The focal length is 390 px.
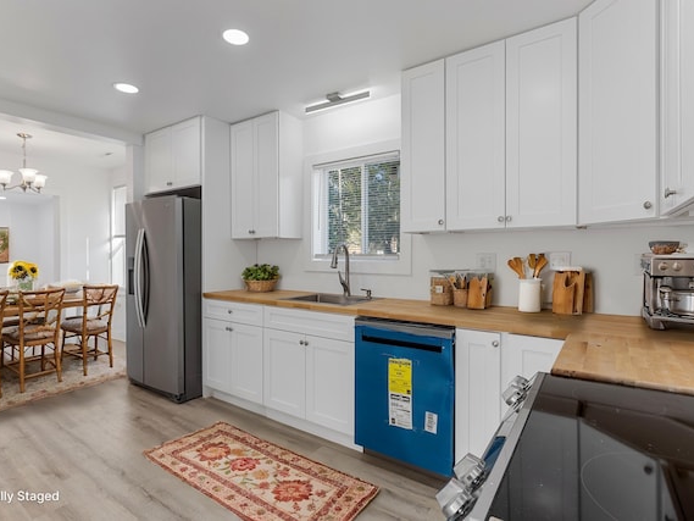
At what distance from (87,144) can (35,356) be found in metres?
2.58

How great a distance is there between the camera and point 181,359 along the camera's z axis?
11.1 feet

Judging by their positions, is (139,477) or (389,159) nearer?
(139,477)

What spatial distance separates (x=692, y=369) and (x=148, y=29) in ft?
9.28

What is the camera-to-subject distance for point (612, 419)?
3.15 ft

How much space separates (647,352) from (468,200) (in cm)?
123

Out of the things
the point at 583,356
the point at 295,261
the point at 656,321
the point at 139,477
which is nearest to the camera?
the point at 583,356

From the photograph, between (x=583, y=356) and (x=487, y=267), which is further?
(x=487, y=267)

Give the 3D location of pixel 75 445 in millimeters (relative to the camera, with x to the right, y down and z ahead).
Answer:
(-1823, 1242, 2582)

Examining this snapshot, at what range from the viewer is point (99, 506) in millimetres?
1960

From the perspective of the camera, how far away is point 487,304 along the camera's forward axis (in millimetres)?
2508

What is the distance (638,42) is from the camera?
1.75 meters

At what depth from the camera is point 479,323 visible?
6.61ft

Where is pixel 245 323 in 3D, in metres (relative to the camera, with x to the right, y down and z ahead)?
(-0.82, 0.51, 3.13)

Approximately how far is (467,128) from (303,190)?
1641 millimetres

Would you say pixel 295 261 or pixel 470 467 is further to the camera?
pixel 295 261

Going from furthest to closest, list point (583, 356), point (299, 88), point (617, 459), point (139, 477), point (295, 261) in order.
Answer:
point (295, 261) → point (299, 88) → point (139, 477) → point (583, 356) → point (617, 459)

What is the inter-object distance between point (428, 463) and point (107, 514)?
5.39 feet

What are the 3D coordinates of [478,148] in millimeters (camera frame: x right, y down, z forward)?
(780, -666, 2346)

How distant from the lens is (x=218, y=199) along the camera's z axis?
3.62 meters

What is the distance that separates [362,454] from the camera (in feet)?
8.26

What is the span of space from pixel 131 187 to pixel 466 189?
3.32m

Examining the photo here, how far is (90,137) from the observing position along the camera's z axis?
142 inches
